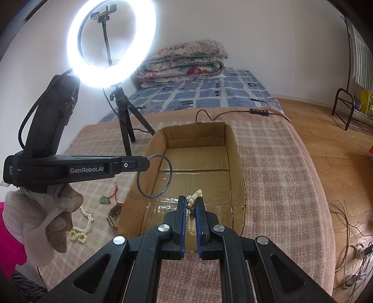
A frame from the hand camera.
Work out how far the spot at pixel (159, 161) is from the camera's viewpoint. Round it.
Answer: 0.33 metres
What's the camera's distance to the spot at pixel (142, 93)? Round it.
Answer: 0.99 metres
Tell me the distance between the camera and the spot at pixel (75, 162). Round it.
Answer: 0.08 metres
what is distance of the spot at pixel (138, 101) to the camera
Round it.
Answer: 0.84 metres
